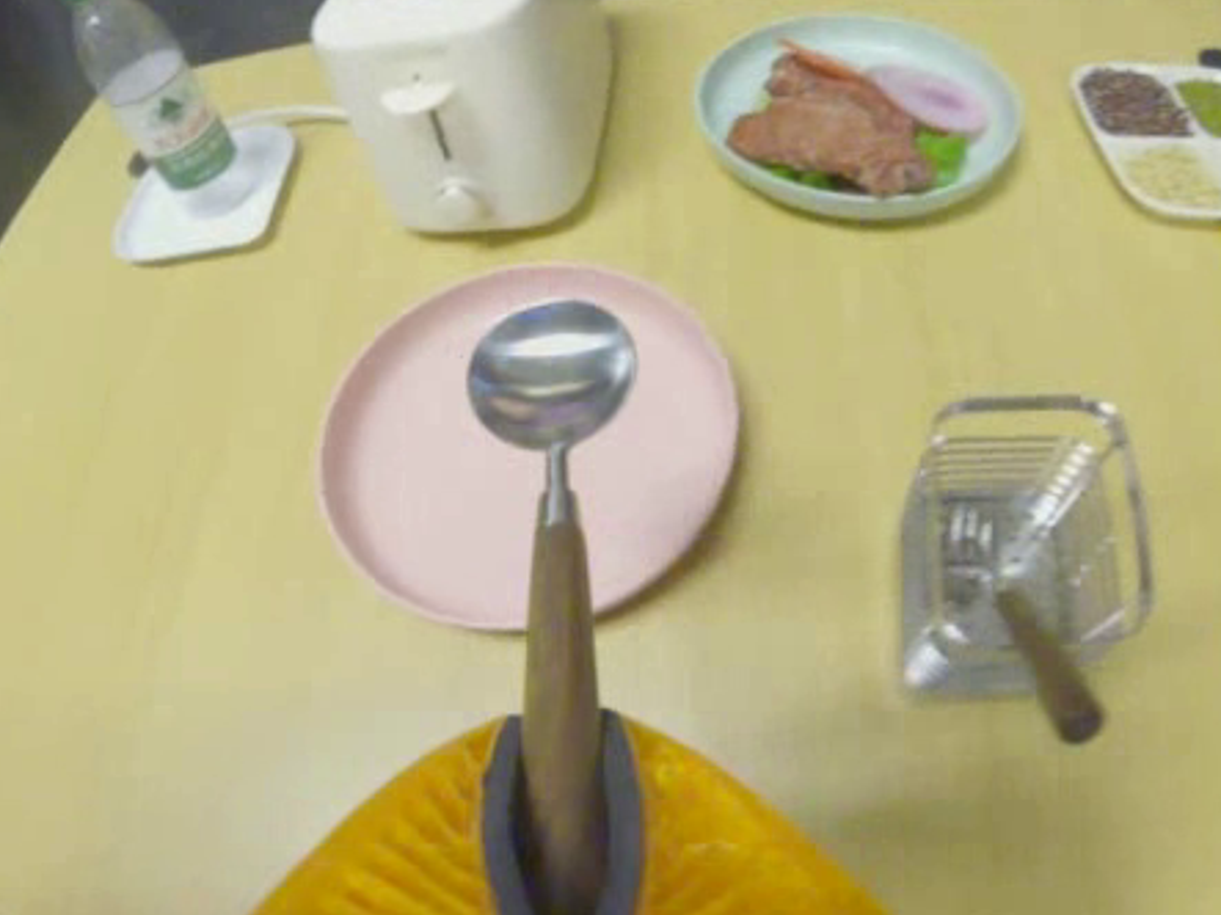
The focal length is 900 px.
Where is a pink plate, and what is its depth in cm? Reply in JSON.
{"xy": [423, 483], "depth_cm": 44.4}
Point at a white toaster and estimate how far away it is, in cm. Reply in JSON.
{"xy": [472, 56], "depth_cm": 42.2}
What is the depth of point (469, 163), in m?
0.485
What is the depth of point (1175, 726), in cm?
29.4
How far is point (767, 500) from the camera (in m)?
0.409
